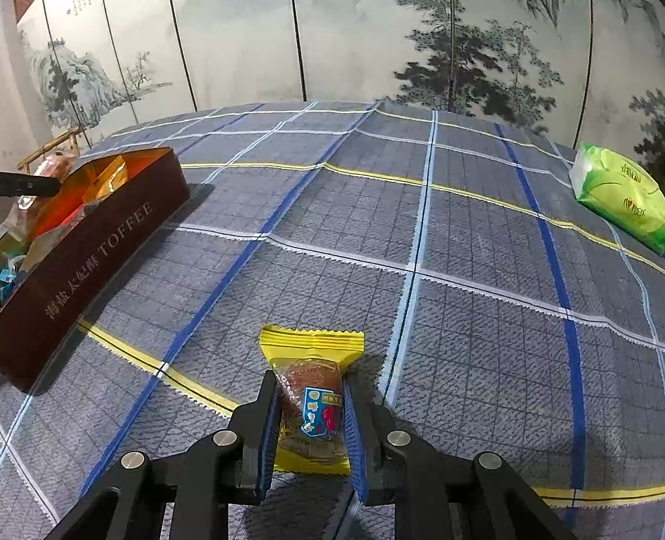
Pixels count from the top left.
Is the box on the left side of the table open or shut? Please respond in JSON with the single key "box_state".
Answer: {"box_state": "open"}
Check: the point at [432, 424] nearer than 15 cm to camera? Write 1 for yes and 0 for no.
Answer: 1
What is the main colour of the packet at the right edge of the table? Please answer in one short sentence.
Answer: The packet is mainly green.
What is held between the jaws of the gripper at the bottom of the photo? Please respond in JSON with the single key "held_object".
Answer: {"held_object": "small wrapped snack with yellow ends"}
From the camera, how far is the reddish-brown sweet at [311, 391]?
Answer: 9.8 cm
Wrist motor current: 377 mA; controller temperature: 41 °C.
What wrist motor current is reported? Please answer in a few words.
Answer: 377 mA
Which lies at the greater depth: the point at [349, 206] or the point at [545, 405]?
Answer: the point at [349, 206]
